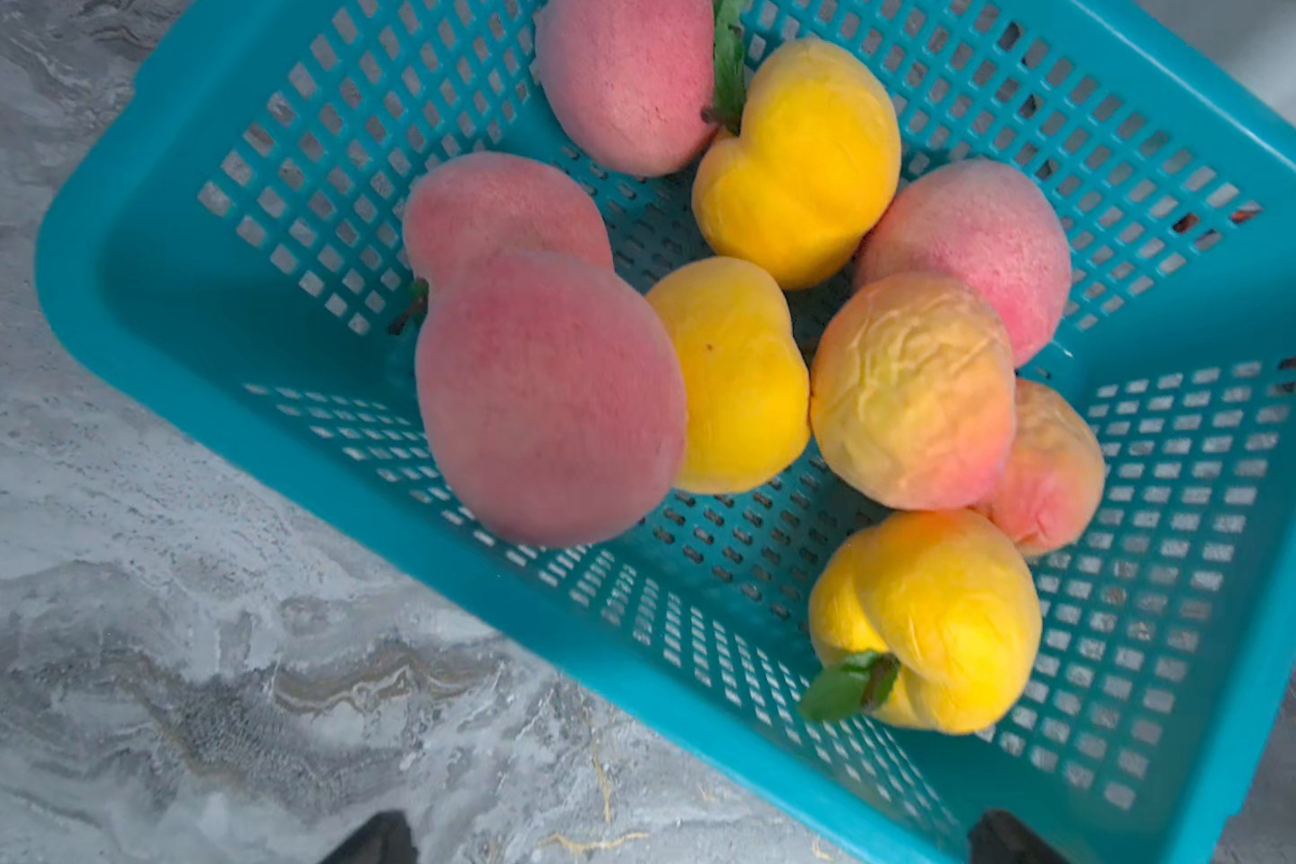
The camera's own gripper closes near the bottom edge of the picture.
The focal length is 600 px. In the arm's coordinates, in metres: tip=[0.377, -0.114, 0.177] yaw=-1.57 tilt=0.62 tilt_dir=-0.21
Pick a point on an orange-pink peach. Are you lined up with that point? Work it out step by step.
Orange-pink peach: at (551, 389)
Going straight down, the gripper lands at: (661, 750)
Gap right in the picture ≈ -0.028 m
Gap up in the picture ≈ 0.082 m
Picture right, in the arm's axes = (cos(yaw), sin(yaw)) = (cos(-1.57), sin(-1.57)) = (0.001, -1.000)
Picture up, in the arm's axes = (-sin(yaw), cos(yaw)) = (1.000, 0.001)
Move = gap right × picture right + gap up × picture up = -0.028 × (0.001, -1.000) + 0.082 × (1.000, 0.001) = (0.082, 0.028) m
Target = tip + move = (0.377, -0.114) + (0.082, 0.028) = (0.459, -0.086) m
Distance to move = √(0.082² + 0.028²) = 0.087 m
Lined up (within 0.02 m)? 0.087 ≥ 0.02, so no
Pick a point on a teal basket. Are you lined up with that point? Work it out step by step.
Teal basket: at (223, 278)
Going straight down, the gripper lands at: (661, 750)
Gap right in the picture ≈ -0.131 m
Gap up in the picture ≈ 0.126 m
Picture right, in the arm's axes = (cos(yaw), sin(yaw)) = (cos(-1.57), sin(-1.57)) = (0.001, -1.000)
Picture up, in the arm's axes = (-sin(yaw), cos(yaw)) = (1.000, 0.001)
Move = gap right × picture right + gap up × picture up = -0.131 × (0.001, -1.000) + 0.126 × (1.000, 0.001) = (0.126, 0.131) m
Target = tip + move = (0.377, -0.114) + (0.126, 0.131) = (0.503, 0.017) m
Distance to move = √(0.126² + 0.131²) = 0.182 m
Lined up (within 0.02 m)? 0.182 ≥ 0.02, so no
